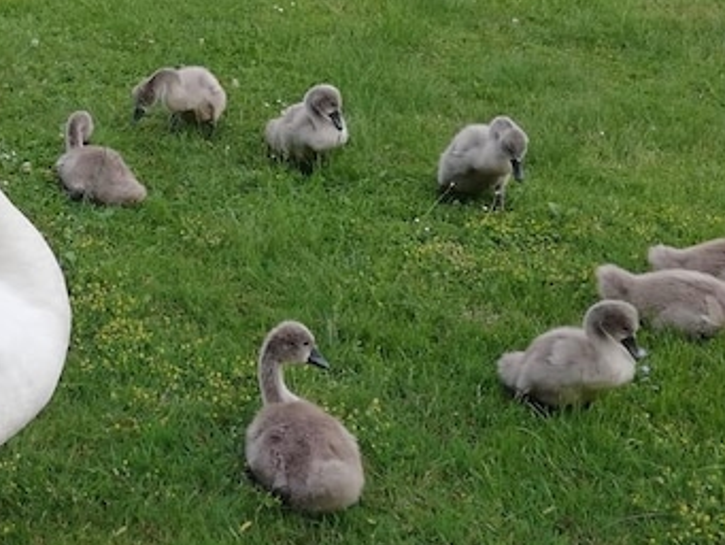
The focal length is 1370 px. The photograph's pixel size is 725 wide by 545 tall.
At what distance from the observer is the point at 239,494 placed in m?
4.47

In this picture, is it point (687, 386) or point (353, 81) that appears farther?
point (353, 81)

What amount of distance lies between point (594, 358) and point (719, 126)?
10.4 feet

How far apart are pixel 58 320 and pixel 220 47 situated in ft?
14.7

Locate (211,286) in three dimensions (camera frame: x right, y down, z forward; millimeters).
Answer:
(-626, 58, 5664)

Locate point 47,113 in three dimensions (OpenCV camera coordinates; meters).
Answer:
(-1.69, -0.85, 7.22)

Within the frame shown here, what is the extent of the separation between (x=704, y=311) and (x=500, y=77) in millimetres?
2939

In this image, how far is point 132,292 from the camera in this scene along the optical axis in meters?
5.55

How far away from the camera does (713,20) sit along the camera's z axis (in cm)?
919

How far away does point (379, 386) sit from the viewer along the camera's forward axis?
5.16 metres

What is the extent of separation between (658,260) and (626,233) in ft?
1.44

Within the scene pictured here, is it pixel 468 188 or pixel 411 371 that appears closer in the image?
pixel 411 371

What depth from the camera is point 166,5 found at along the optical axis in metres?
8.73

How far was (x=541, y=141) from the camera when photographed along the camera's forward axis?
7289mm

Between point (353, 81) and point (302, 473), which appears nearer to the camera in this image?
point (302, 473)

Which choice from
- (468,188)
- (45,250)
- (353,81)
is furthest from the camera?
(353,81)

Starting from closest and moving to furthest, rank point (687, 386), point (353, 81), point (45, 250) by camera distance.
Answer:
point (45, 250) → point (687, 386) → point (353, 81)

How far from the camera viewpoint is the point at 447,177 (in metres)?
6.51

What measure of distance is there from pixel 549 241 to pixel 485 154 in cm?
49

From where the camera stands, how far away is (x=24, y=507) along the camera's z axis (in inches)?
171

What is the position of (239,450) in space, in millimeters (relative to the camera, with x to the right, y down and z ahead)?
(-424, 607, 4712)

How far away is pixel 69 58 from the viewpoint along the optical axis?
7893mm

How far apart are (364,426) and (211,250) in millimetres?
1412
